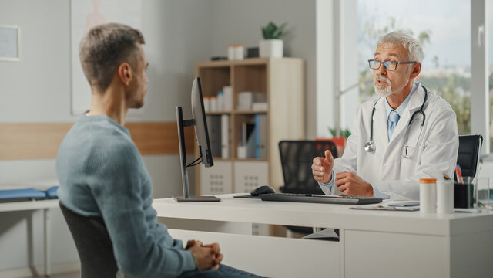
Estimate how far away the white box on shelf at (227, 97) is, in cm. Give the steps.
Edges: (227, 86), (227, 111)
Physical span ≈ 21.6 cm
Span in pixels = 111 - 86 = 25 px
Focal length ≈ 650 px
Depth = focal length × physical span / span in pixels = 650 × 21.6 / 25 = 561.6 cm
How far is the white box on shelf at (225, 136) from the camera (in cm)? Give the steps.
Edges: (225, 114), (225, 158)
Physical span ≈ 38.3 cm
Span in pixels = 158 - 114 = 44 px
Depth = focal length × physical span / span in pixels = 650 × 38.3 / 44 = 565.8 cm
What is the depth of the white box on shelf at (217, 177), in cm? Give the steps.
Edges: (216, 160), (216, 194)
Physical span ≈ 29.6 cm
Span in pixels = 194 - 160 = 34 px
Depth = focal length × physical span / span in pixels = 650 × 29.6 / 34 = 565.9 cm
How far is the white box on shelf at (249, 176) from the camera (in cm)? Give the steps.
Edges: (233, 176), (268, 176)
Physical span ≈ 29.4 cm
Span in pixels = 268 - 233 = 35 px
Depth = focal length × physical span / span in pixels = 650 × 29.4 / 35 = 546.0 cm
